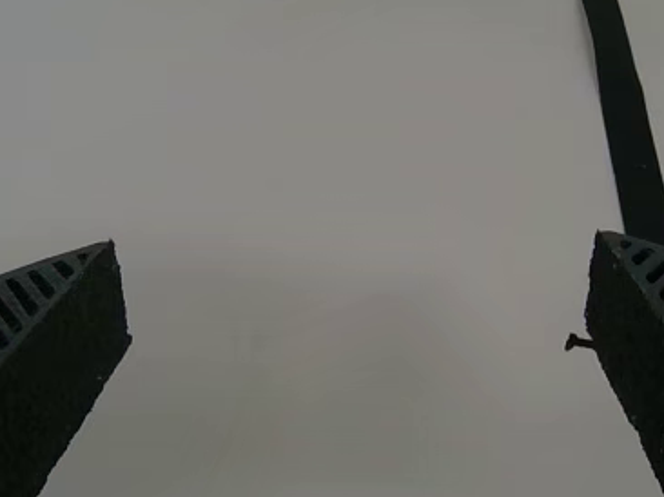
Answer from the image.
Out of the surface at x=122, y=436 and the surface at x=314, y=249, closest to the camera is the surface at x=122, y=436.
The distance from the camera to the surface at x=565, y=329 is 0.30 m.
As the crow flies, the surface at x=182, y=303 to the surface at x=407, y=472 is 0.13 m.
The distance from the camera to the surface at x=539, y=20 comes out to 0.44 m.
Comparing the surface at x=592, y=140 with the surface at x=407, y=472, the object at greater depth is the surface at x=592, y=140.
